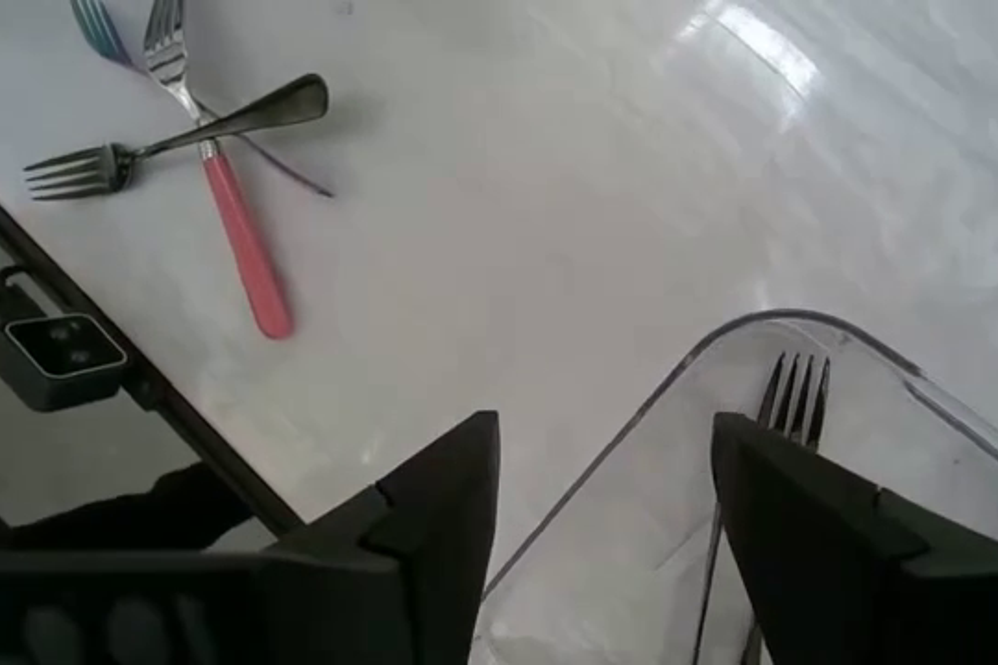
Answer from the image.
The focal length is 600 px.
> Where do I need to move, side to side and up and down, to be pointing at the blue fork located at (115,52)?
Left 246 mm and up 87 mm
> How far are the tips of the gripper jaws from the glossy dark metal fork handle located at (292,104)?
251 mm
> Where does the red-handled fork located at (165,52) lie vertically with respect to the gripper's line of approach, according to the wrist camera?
Up 86 mm
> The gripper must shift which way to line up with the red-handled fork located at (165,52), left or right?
Left
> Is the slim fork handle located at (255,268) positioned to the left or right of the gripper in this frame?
Left
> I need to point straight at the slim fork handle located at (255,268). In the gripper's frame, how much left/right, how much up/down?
Left 166 mm and down 20 mm
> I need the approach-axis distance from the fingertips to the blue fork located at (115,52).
255 mm
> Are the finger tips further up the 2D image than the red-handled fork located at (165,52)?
No
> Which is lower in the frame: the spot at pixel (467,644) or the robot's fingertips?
The spot at pixel (467,644)
